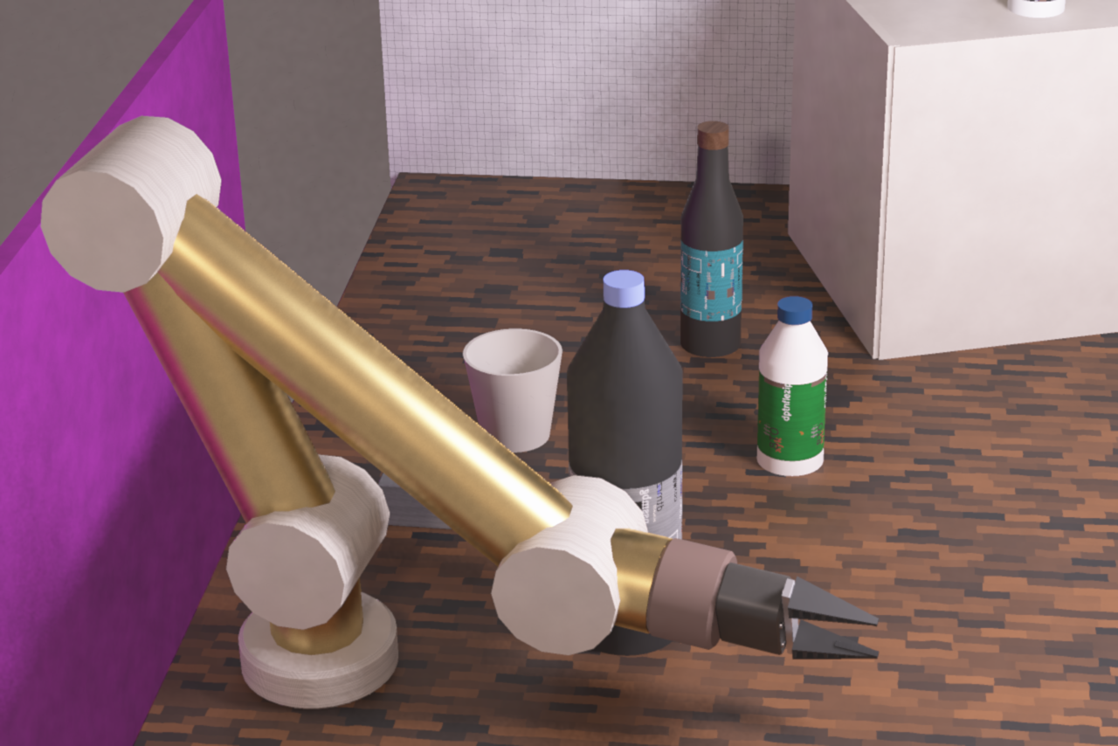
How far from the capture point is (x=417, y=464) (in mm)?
1651

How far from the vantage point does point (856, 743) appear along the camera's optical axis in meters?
1.698

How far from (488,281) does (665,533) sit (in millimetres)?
685

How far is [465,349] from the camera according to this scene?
2.072 m

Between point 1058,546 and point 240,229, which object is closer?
point 240,229

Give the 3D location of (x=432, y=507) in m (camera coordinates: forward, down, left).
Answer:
(1.674, 0.099, 0.093)

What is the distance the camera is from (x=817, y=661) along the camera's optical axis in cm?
178.9

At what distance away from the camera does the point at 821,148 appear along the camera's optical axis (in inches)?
91.15

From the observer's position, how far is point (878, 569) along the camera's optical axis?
1.900m

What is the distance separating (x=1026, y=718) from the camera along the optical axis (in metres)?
1.720

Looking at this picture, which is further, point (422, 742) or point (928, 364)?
point (928, 364)

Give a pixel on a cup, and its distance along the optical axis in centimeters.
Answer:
(514, 384), 203.4 centimeters

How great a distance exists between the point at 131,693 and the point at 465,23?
2.693 feet

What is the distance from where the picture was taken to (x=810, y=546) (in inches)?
76.13

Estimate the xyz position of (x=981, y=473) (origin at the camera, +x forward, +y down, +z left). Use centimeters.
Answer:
(203.2, 8.9, -37.7)

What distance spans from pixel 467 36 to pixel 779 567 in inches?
35.08

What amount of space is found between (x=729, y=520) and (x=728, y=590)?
337 millimetres

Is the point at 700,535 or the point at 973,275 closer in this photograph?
the point at 700,535
